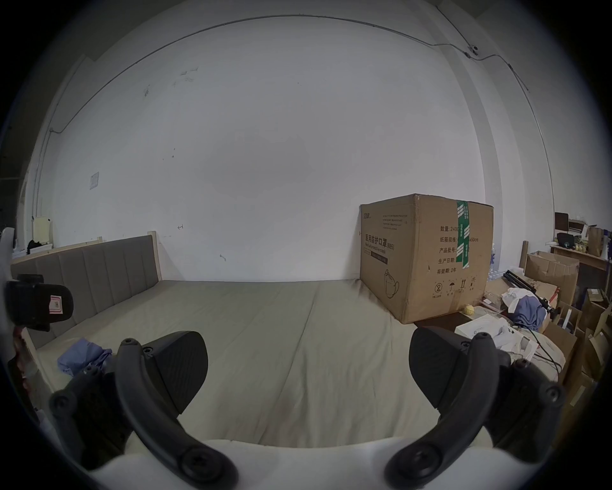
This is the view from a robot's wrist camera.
true distance the surface at (347, 236) to the surface at (388, 369) = 87.2 centimetres
d(the surface at (351, 108), the surface at (357, 367)) = 145.5 centimetres
farther item, the surface at (357, 367) vs the surface at (363, 156) = the surface at (363, 156)
the surface at (434, 146) z distance from camera = 107.6 centimetres
distance camera to the surface at (280, 201) = 111.1 centimetres
the surface at (347, 236) observed depth = 115.8 centimetres
nearer of the surface at (351, 108) and the surface at (388, 369) = the surface at (388, 369)
